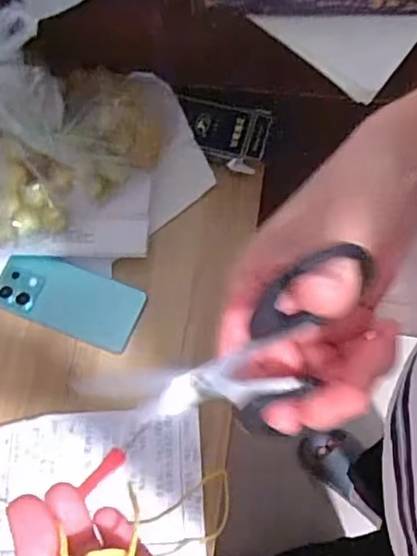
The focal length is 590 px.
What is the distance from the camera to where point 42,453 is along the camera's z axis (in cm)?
56.8

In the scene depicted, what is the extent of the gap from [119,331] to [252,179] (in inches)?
9.22

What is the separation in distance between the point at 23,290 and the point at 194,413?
22.9cm

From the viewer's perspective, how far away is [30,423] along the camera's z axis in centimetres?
58.1

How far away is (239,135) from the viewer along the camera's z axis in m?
0.70

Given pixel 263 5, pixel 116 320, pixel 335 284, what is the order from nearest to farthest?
1. pixel 335 284
2. pixel 263 5
3. pixel 116 320

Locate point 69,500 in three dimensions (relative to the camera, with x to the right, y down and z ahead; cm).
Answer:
(-5.0, 8.1, 20.9)

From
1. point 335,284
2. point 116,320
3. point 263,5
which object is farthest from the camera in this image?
point 116,320

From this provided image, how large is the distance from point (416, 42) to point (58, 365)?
1.581 feet

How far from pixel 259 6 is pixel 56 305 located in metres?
0.35

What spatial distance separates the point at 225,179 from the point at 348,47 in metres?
0.20

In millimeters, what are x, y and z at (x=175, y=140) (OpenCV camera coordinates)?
(-38, -152, 664)

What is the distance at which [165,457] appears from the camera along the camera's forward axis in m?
0.56

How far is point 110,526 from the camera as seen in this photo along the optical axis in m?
0.21

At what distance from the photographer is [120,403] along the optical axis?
2.146 ft

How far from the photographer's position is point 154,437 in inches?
22.25

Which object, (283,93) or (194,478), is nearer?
(194,478)

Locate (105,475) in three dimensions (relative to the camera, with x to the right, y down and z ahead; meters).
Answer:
(-0.098, 0.189, 0.552)

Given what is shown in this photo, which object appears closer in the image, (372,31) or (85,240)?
(372,31)

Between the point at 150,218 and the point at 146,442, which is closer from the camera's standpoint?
the point at 146,442

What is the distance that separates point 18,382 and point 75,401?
66 millimetres

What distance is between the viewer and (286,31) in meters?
0.56

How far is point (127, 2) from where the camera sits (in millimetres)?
538
